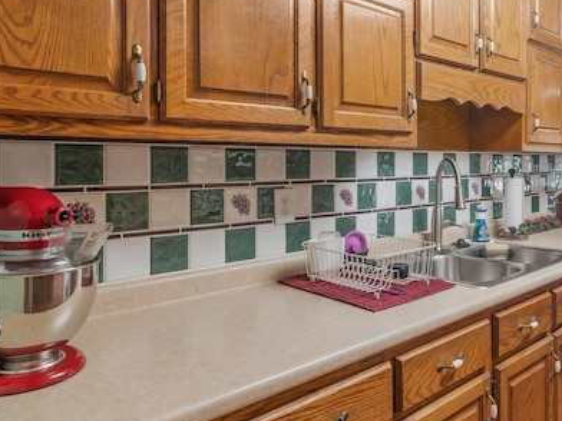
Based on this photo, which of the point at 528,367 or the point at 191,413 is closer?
the point at 191,413

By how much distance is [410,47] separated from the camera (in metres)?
1.57

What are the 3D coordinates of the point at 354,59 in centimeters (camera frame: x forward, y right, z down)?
(142, 21, -43)

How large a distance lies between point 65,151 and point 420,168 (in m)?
1.44

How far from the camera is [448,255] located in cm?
204

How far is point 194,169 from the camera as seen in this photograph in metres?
1.53

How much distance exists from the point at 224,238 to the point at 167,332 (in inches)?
16.6

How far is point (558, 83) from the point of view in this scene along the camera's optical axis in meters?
2.28

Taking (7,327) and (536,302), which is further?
(536,302)

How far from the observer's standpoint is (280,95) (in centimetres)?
128

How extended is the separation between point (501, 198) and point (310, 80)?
172 cm

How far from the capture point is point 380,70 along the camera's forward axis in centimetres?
149

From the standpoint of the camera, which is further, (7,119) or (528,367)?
(528,367)

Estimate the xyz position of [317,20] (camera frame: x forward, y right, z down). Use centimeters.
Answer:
(134, 10, -51)

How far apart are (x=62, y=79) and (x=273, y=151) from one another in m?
0.79

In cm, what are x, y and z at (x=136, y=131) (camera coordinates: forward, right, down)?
(109, -29, -17)

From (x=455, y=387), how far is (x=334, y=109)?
816 mm

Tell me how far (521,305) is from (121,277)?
120cm

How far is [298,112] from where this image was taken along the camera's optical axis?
1.32 meters

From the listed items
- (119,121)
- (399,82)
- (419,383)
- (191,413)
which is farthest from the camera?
(399,82)

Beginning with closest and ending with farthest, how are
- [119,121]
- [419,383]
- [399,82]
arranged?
[119,121]
[419,383]
[399,82]

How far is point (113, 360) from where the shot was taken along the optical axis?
109cm

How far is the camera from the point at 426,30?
1.62 metres
